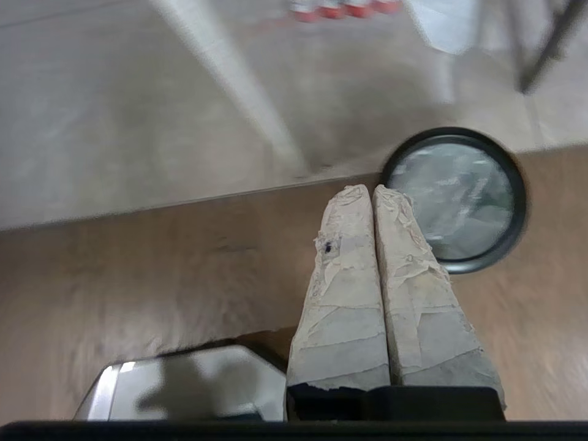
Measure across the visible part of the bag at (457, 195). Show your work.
Physical span ≈ 16.8 cm
Edges: (427, 148), (491, 247)
Span in the image = √((491 − 427)² + (247 − 148)²) = 118 px
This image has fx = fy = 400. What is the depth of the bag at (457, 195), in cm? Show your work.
Depth = focal length × physical span ÷ span in the image = 400 × 16.8 ÷ 118 = 56.9 cm
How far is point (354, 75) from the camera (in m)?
0.970
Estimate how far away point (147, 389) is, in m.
0.622
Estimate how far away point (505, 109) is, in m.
0.904
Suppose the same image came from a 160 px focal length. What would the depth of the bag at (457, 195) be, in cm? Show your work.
Depth = focal length × physical span ÷ span in the image = 160 × 16.8 ÷ 118 = 22.8 cm
